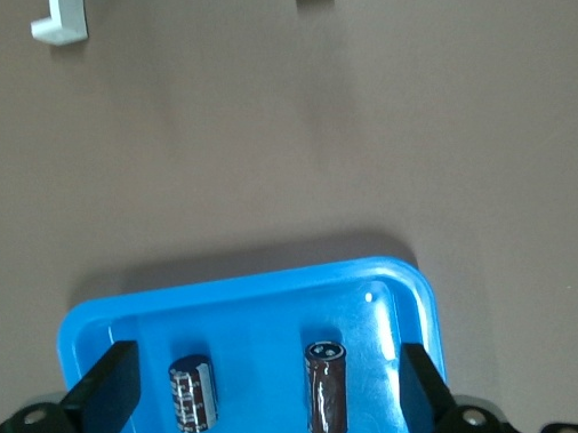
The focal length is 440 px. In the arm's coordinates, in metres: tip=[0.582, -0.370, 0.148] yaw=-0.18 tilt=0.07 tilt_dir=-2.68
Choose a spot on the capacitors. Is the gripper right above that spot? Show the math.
Capacitors: pixel (192, 395)
Going straight down, the gripper lands at: (292, 269)
Error right in the image ≈ -0.071 m
Error up in the image ≈ -0.092 m
Image right, in the arm's axes = (cos(yaw), sin(yaw)) = (cos(-0.18), sin(-0.18)) = (0.984, -0.179)
Image up, in the arm's axes = (-sin(yaw), cos(yaw)) = (0.179, 0.984)
Move = error right · image right + error up · image up = -0.071 · (0.984, -0.179) + (-0.092) · (0.179, 0.984) = (-0.086, -0.078) m
Goal = tip + move = (0.582, -0.370) + (-0.086, -0.078) = (0.496, -0.448) m
Length of the move = √((-0.086)² + (-0.078)²) = 0.116 m
Lined up (within 0.02 m)? 0.116 ≥ 0.02, so no
